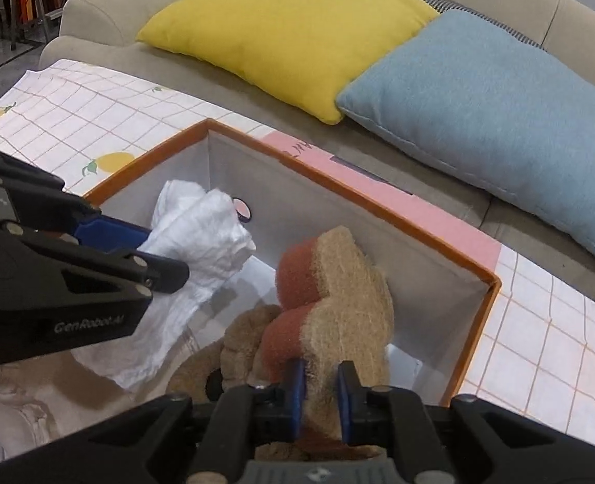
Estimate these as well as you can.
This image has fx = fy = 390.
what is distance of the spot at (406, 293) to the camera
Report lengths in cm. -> 23.6 cm.
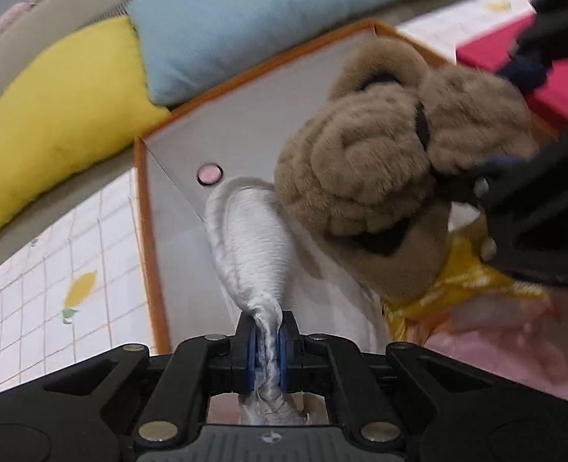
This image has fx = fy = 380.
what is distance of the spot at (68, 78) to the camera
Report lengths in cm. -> 52.0 cm.
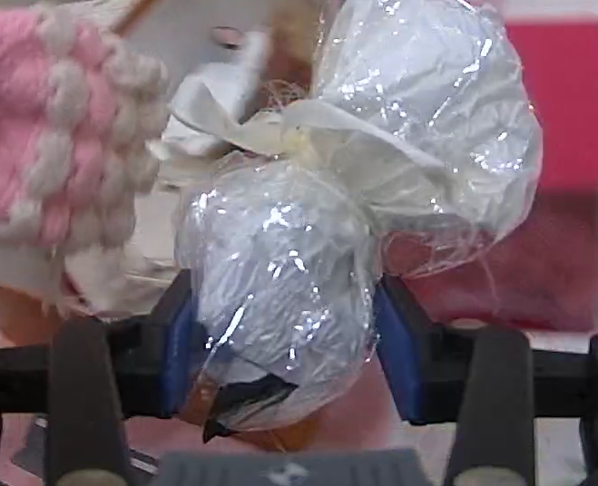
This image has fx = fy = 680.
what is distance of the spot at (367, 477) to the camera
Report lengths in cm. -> 6.2 cm.
